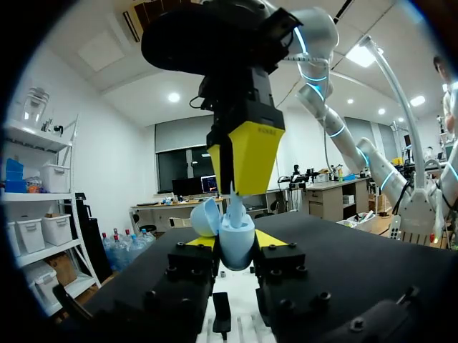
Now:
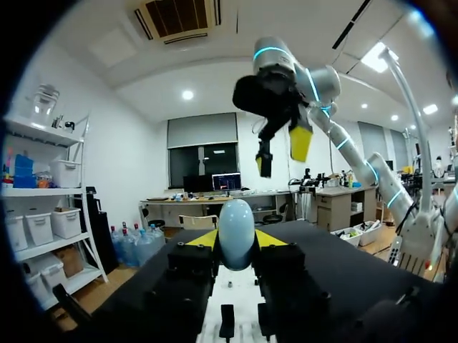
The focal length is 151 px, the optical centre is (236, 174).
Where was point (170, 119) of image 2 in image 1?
[157, 123]
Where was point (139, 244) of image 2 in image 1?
[131, 250]
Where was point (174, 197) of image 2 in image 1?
[164, 201]
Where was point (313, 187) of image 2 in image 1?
[303, 183]
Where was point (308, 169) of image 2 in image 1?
[296, 166]
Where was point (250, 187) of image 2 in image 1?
hidden
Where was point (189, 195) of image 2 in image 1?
[179, 198]
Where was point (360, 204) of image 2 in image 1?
[351, 197]
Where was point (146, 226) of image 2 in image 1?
[137, 232]
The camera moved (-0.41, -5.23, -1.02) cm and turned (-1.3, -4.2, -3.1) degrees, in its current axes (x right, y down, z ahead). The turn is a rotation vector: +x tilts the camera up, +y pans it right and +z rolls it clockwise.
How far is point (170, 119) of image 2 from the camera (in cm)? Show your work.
Same point in image 1: (157, 123)
Lens distortion: too large to triangulate
Estimated depth ≈ 314.7 cm
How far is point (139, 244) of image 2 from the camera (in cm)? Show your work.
Same point in image 1: (131, 250)
Lens distortion: too large to triangulate
Estimated depth ≈ 127.2 cm
